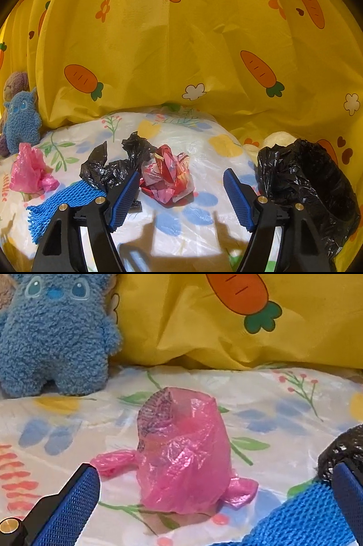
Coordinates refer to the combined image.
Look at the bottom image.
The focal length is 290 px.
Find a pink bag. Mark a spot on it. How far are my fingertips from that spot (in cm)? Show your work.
Where the fingertips would meet: at (215, 461), depth ~ 13.1 cm
Pink bag: at (183, 458), depth ~ 18.8 cm
Forward = object depth - fingertip depth = 18.8 - 13.1 = 5.7 cm
Right of the fingertips ~ -2.1 cm
Down from the fingertips ~ 1.4 cm
Distance = sqrt(forward**2 + right**2 + down**2) = sqrt(5.7**2 + (-2.1)**2 + 1.4**2) = 6.2 cm
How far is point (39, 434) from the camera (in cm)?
27.5
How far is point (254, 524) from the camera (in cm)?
22.1
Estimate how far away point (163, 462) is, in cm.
18.6
